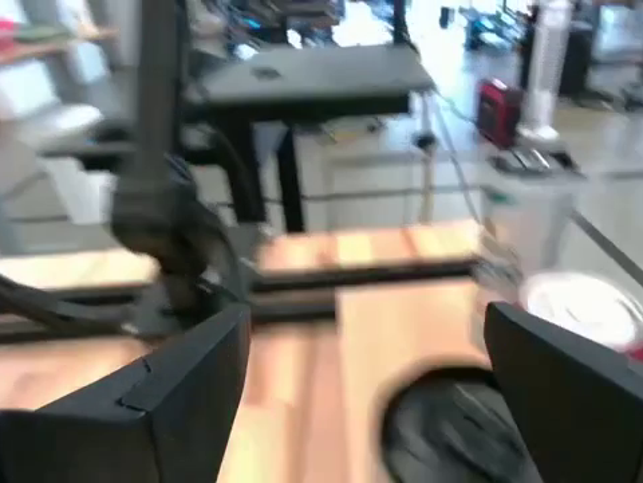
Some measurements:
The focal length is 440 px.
Q1. So how far away from us is the surface at (36, 330) in this picture?
A1. 48.0 centimetres

Q2. So how far away from us is the surface at (474, 42) in this picture?
A2. 509.5 centimetres

Q3. So how far away from us is the surface at (533, 326) in this picture?
A3. 8.7 centimetres

Q4. So how far away from us is the surface at (247, 403) in this picture?
A4. 38.6 centimetres

